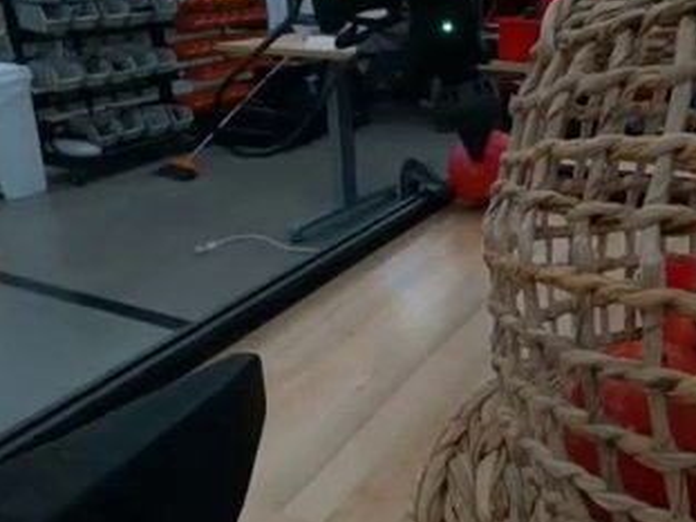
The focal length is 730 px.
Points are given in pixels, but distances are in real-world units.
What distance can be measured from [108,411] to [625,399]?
0.316 meters

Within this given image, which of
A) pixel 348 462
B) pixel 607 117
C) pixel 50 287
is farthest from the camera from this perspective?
pixel 50 287

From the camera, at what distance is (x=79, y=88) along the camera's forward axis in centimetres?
410.5

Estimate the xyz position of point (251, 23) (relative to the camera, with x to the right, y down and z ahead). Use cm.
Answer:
(-57.9, -148.2, 468.4)

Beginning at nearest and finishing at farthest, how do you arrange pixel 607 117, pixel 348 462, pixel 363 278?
pixel 607 117
pixel 348 462
pixel 363 278

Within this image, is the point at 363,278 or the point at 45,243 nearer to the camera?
the point at 363,278

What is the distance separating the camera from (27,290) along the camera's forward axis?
2.908 meters

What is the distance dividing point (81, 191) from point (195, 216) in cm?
84.4

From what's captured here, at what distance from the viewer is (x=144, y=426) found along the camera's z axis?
0.269 ft

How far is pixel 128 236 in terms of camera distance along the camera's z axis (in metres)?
3.356

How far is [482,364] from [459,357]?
1.6cm

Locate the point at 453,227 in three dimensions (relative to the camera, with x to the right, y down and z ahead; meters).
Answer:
(0.102, -0.032, 0.688)

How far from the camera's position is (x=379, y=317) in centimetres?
52.7

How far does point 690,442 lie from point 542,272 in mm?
70

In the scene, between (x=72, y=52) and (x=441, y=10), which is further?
(x=72, y=52)

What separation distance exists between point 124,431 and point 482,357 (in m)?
0.397

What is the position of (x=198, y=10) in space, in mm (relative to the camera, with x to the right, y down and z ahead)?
(-859, -1476, 4461)

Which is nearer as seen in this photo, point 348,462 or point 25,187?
point 348,462

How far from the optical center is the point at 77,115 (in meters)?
4.131

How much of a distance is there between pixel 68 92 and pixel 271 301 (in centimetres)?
391.9

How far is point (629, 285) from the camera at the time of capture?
195mm

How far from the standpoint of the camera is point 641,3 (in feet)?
0.703

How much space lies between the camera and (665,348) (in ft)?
0.642
